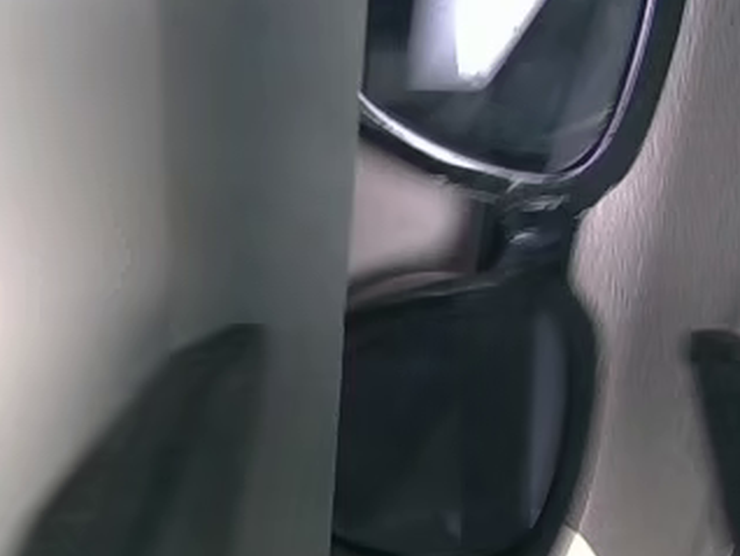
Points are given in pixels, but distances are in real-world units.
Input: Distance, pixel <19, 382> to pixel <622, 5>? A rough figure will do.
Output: 4 inches
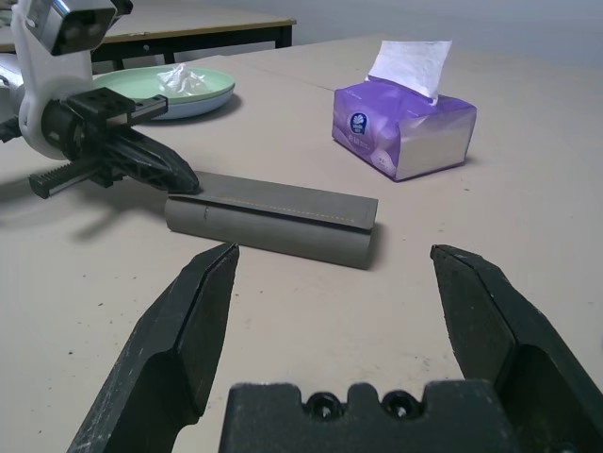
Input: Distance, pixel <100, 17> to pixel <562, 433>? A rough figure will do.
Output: 11 inches
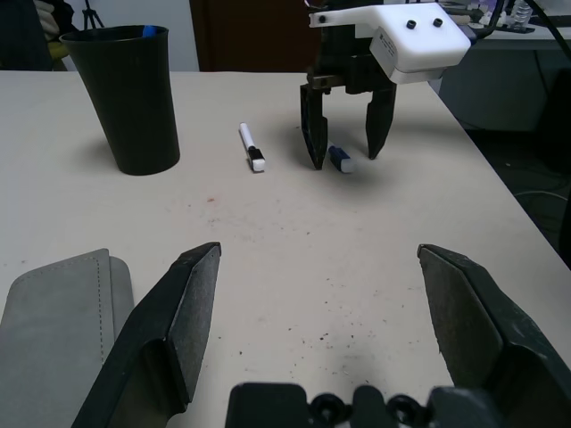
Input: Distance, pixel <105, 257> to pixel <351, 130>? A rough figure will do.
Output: 12 inches
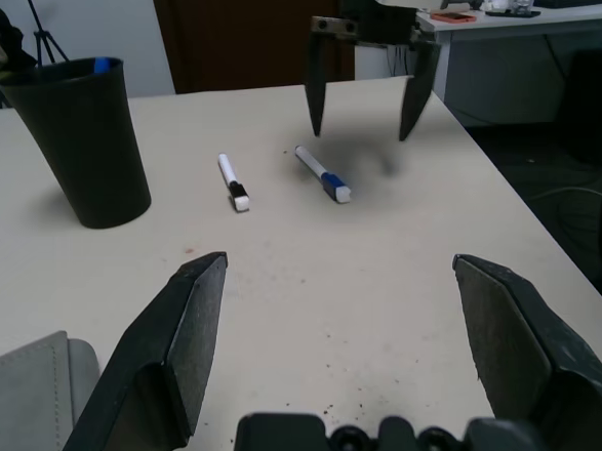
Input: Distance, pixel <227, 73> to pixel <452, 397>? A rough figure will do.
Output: 93 inches
